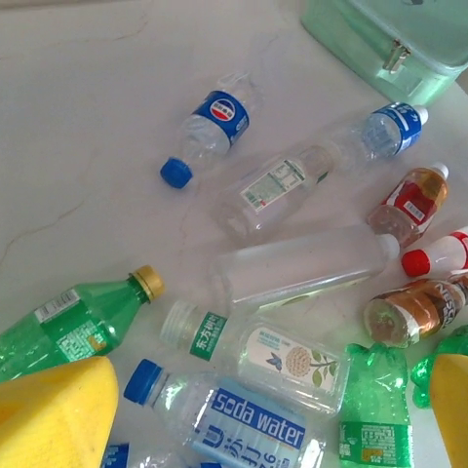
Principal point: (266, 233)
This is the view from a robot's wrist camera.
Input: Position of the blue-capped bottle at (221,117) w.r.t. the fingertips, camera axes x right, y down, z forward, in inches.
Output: -1.9, -6.2, 12.4
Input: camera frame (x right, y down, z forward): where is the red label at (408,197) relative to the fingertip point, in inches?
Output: 6.2, -3.0, 13.3
